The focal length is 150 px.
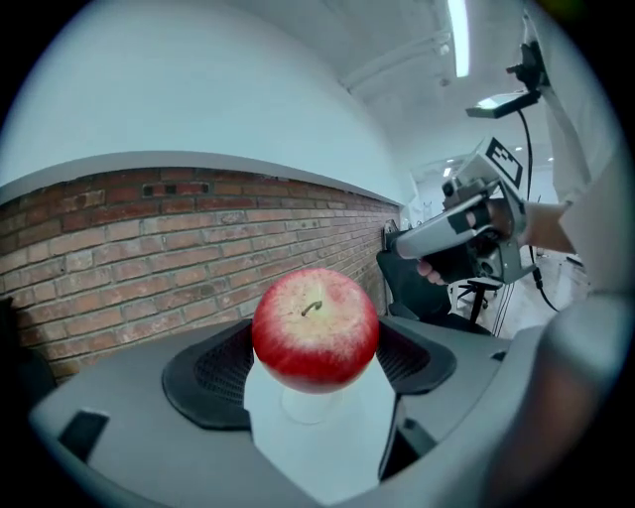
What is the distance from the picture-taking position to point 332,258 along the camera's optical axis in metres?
0.92

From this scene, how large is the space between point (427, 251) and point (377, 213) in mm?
1654

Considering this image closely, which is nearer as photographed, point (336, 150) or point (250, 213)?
point (250, 213)

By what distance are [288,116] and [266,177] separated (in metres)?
0.31

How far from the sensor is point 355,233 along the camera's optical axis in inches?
46.02

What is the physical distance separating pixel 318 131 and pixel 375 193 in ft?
2.61

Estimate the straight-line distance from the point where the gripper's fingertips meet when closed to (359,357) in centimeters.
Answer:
5.2

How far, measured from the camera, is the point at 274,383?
0.33 metres

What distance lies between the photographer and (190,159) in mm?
318

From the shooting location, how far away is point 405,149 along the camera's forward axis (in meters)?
2.32

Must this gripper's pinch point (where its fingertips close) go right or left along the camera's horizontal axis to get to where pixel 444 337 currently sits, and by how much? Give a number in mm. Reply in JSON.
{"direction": "right", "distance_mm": 43}

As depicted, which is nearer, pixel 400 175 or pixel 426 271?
pixel 426 271

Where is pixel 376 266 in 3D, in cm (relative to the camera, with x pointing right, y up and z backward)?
(60.8, -15.5, -143.0)

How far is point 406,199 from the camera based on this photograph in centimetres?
247.5

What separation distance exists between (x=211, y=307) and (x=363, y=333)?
53.7cm

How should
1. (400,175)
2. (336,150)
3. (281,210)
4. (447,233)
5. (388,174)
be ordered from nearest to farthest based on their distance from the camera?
1. (447,233)
2. (281,210)
3. (336,150)
4. (388,174)
5. (400,175)

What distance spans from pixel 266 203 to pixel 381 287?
1.42 meters

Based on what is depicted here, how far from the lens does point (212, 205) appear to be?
17.73 inches

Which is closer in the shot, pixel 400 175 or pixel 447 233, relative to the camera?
pixel 447 233

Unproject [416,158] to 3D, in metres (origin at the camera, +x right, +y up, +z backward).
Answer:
(1.910, 1.770, -2.256)

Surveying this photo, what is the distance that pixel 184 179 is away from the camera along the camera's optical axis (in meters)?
0.37

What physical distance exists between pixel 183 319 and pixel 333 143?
1136 millimetres

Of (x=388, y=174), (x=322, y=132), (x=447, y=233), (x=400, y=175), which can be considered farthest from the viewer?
(x=400, y=175)

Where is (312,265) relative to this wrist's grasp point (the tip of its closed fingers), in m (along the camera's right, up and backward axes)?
(-0.028, -0.022, -0.670)

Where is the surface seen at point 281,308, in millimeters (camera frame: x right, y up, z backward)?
(-16, -27, -67)

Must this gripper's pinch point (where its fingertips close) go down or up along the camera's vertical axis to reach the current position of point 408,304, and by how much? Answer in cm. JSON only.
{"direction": "down", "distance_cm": 31.5}

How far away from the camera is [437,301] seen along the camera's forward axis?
857 mm
